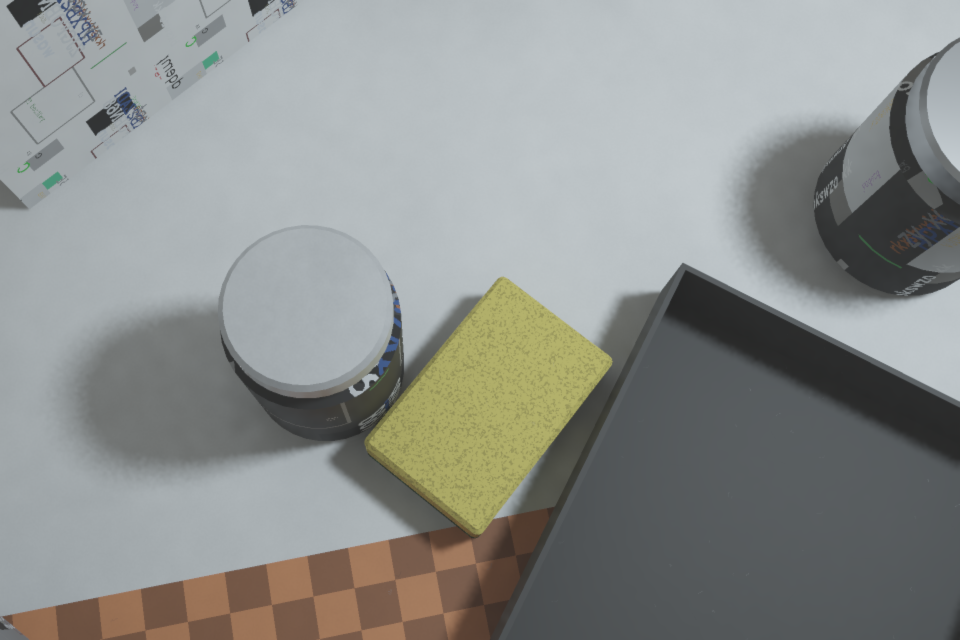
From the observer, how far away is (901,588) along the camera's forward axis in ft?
1.430

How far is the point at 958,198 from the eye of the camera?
1.256ft

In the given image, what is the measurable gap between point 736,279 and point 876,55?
0.453ft

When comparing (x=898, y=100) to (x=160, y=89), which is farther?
(x=160, y=89)

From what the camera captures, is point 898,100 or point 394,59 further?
point 394,59

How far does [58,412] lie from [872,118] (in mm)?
358

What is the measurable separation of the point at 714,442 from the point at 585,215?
11.6 centimetres

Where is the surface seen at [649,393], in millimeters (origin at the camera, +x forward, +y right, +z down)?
(452, 73, 32)

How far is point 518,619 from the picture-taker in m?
0.424

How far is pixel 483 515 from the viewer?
41.1 cm

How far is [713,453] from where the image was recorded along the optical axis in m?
0.446

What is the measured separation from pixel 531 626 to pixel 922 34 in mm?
339

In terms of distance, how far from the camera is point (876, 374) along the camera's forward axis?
43.0cm

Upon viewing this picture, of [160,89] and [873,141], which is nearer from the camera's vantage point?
[873,141]

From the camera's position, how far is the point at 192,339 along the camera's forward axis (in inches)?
17.73

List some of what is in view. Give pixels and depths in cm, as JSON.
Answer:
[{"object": "jar", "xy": [314, 331], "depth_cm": 35.3}]

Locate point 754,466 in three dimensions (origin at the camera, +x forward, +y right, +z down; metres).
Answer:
(0.446, 0.117, 0.062)

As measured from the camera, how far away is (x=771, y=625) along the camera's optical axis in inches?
16.88
